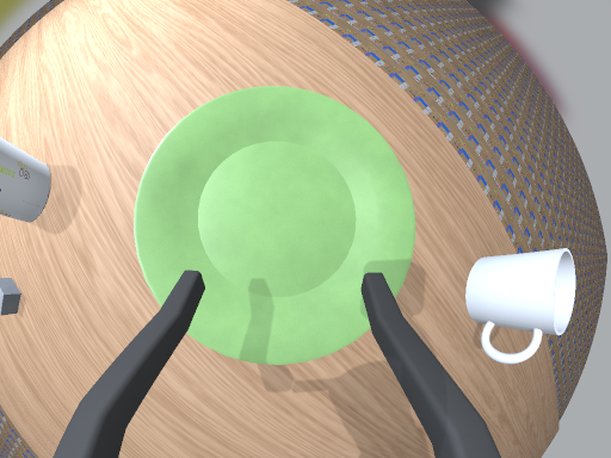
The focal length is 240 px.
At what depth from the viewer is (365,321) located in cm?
16.6

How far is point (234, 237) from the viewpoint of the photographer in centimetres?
17.4

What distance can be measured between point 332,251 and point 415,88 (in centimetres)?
135.0

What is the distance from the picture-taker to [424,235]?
211 mm

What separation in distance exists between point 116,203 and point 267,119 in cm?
15.1

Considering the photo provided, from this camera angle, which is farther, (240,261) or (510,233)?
(510,233)

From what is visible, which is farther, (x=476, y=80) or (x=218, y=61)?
(x=476, y=80)

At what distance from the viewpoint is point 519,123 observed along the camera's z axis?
1351 millimetres

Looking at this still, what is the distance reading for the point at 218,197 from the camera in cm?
17.6

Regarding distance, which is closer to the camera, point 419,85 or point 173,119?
point 173,119

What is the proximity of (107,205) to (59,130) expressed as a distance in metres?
0.143

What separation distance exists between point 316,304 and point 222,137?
5.98 inches

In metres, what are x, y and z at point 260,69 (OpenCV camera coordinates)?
(-0.046, -0.163, 0.206)

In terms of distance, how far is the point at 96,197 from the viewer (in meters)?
0.158

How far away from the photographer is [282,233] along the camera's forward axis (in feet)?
0.596

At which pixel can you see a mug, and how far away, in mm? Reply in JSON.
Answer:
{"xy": [522, 297], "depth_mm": 141}

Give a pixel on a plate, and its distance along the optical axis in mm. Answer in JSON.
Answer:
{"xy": [275, 222], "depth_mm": 182}

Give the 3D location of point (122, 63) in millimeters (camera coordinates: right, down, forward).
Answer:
(-218, -197, 178)

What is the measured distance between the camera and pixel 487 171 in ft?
3.649
